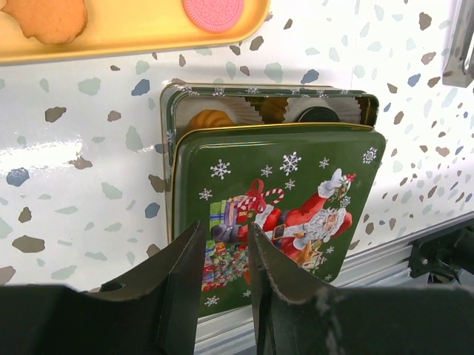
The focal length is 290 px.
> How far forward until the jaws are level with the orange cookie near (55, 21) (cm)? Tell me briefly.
9.9 cm.
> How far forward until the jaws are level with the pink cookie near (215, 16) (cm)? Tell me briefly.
14.4 cm.
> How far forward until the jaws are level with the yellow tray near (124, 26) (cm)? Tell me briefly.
12.6 cm.
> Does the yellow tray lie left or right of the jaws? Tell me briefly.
Going by the photo, left.
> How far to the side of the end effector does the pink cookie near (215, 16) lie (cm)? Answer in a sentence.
My estimate is 1.0 cm left.
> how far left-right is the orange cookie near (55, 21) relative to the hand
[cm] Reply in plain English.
10.0 cm left to line up with the orange cookie near (55, 21).
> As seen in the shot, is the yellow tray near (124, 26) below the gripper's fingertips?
No.
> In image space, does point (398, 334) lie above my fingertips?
No.
